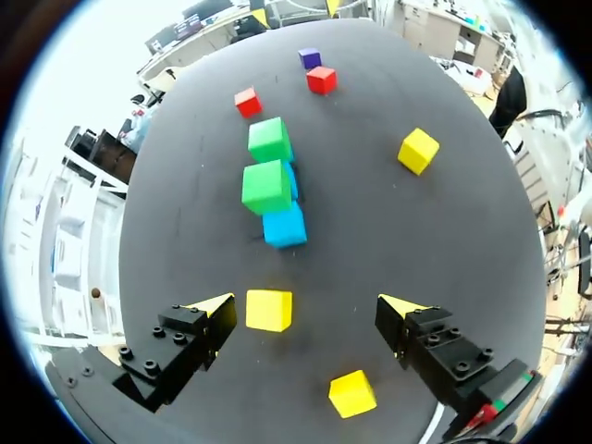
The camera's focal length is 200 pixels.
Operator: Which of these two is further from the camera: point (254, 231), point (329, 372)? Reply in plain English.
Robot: Point (254, 231), by depth.
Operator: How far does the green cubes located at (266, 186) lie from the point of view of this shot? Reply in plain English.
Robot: It's roughly 5.3 inches from the lens.
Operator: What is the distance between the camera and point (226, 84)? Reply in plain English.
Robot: Maybe 11.6 inches.
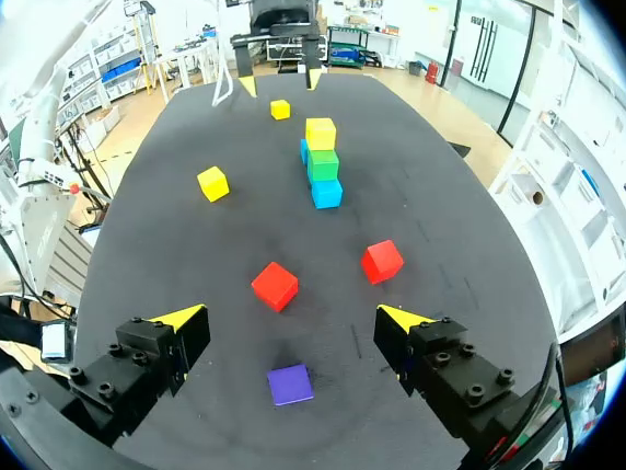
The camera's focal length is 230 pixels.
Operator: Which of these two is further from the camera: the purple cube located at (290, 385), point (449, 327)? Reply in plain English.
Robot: The purple cube located at (290, 385), by depth.
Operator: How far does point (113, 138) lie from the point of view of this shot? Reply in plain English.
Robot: It's roughly 71.1 inches from the lens.
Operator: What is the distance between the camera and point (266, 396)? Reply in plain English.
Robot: Maybe 6.5 inches.
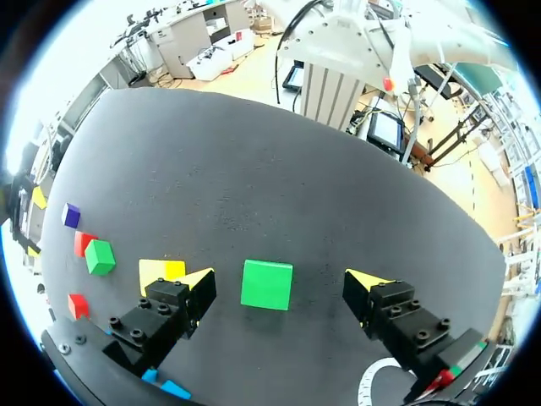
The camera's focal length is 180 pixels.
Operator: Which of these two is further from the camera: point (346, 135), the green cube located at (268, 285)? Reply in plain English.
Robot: Point (346, 135), by depth.
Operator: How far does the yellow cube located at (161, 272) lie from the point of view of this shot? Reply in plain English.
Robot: It's roughly 4.1 inches from the lens.
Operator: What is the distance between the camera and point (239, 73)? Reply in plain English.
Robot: Maybe 50.8 inches.
